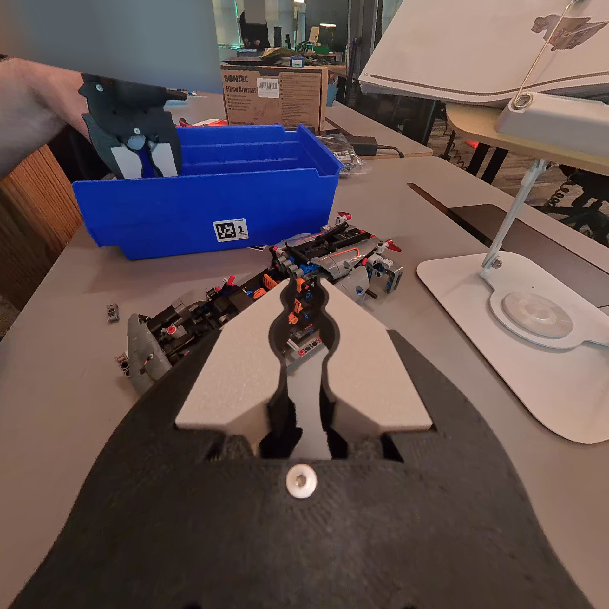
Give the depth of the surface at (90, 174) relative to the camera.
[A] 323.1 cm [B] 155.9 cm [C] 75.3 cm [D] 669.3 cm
C
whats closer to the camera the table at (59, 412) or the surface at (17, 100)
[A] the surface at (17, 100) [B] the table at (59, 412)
B
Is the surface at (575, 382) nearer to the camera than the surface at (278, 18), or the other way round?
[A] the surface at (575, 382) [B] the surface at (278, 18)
A
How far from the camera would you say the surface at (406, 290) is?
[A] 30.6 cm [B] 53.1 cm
A
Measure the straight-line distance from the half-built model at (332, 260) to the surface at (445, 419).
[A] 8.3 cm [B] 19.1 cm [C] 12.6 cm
B
